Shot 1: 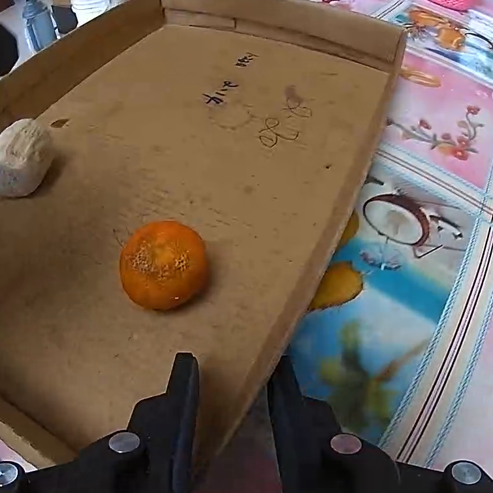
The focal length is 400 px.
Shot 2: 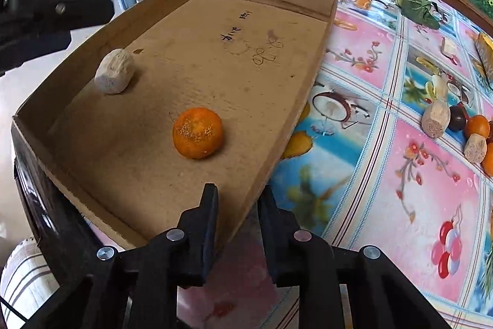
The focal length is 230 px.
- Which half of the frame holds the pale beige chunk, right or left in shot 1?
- left
